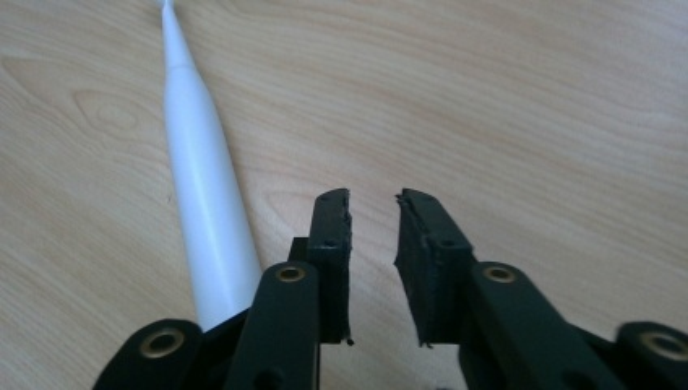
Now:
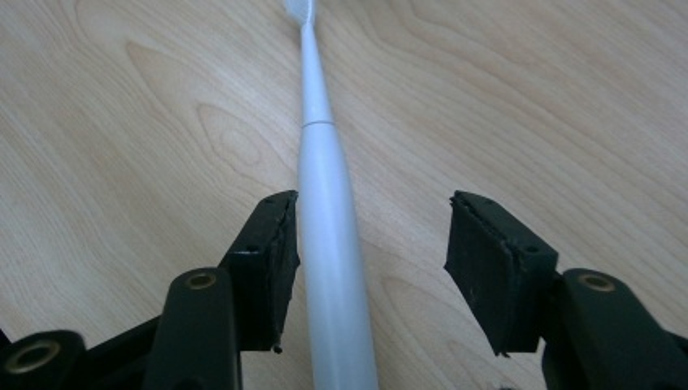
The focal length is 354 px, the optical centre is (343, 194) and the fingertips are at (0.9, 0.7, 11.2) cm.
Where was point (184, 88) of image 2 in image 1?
[60, 82]
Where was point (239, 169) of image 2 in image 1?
[117, 135]
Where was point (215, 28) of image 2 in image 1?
[87, 32]
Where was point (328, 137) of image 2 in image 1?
[187, 75]
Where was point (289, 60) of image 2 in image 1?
[159, 42]
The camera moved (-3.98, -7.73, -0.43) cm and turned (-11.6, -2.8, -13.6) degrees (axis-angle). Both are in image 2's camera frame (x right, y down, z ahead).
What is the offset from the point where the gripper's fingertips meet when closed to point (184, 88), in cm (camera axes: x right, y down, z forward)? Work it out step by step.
In image 1: (60, 82)
Lens distortion: small
Without the rotation = (60, 82) rotated by (11.6, 2.8, 13.6) degrees = (103, -66)
Shift in y = -66 − 88 = -154 px
Pixels from centre = -66 − 194 = -260 px
Depth = (focal length × move down − pixels from centre × move ahead) / shift = (354 × (-7.73) − (-260) × (-0.43)) / (-154) = (-2736.42 − 111.8) / (-154) = -2848.22 / (-154) = 18.5 cm
Right of the camera = (x − centre x) × depth / focal length = (184 − 343) × 18.5 / 354 = -8.3 cm
Down from the camera = (y − centre y) × depth / focal length = (88 − 194) × 18.5 / 354 = -5.5 cm
Offset = (right, down, depth) − fingertips = (-8.3, -5.5, 18.5) − (0.9, 0.7, 11.2) = (-9.2, -6.2, 7.3) cm
Is that point where the fingertips would close? no
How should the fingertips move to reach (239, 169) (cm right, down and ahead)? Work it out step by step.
In image 1: (117, 135)
Lens distortion: small
Without the rotation = (117, 135) rotated by (11.6, 2.8, 13.6) degrees = (155, 8)
Shift in y = 8 − 169 = -161 px
Pixels from centre = 8 − 194 = -186 px
Depth = (focal length × move down − pixels from centre × move ahead) / shift = (354 × (-7.73) − (-186) × (-0.43)) / (-161) = (-2736.42 − 79.98) / (-161) = -2816.4 / (-161) = 17.5 cm
Right of the camera = (x − centre x) × depth / focal length = (239 − 343) × 17.5 / 354 = -5.1 cm
Down from the camera = (y − centre y) × depth / focal length = (169 − 194) × 17.5 / 354 = -1.2 cm
Offset = (right, down, depth) − fingertips = (-5.1, -1.2, 17.5) − (0.9, 0.7, 11.2) = (-6.0, -1.9, 6.3) cm
Is that point where the fingertips would close? no
